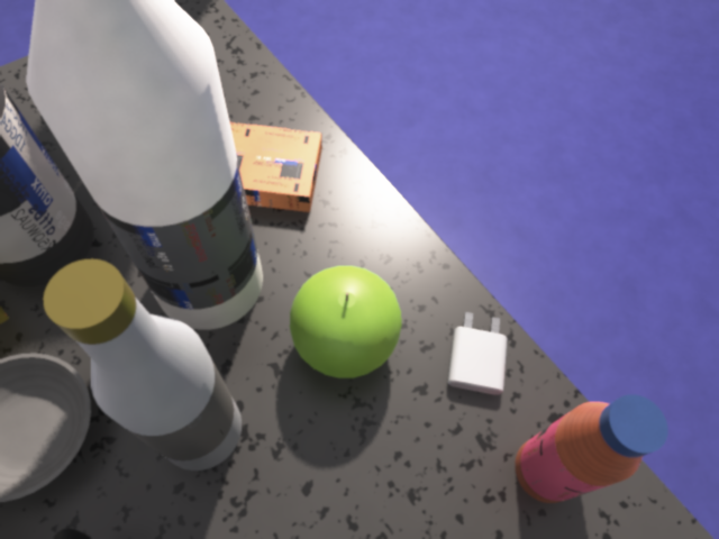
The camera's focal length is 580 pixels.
### Say whether the plug at (478, 357) is located less than 20 centimeters from the camera that shot this. Return JSON.
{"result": false}

### How much distance lies between the box at (278, 165) and the bottle at (145, 367), point to point in centimeters? Roughly is fine. Return JSON.
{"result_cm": 28}

### As seen in the photo, which lies farther from the camera: the bottle at (145, 367) or the box at (278, 165)? Return JSON.
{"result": "box"}

### Please tell me the depth of the spot at pixel (419, 201) as seen from the camera. Use centimeters. Roughly is fine. Return JSON.
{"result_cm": 136}

### Not the pixel distance, the real one: how far is the plug at (478, 357) from the spot at pixel (65, 73) in centimeters? Roughly is fine. Return JSON.
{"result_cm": 33}

### Depth estimate for the spot at pixel (65, 73), please. Use centimeters. Roughly is fine. Return JSON.
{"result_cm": 25}

### which of the spot at pixel (264, 182) and the spot at pixel (37, 389) does the camera see from farther away
Return JSON.
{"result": "spot at pixel (264, 182)"}

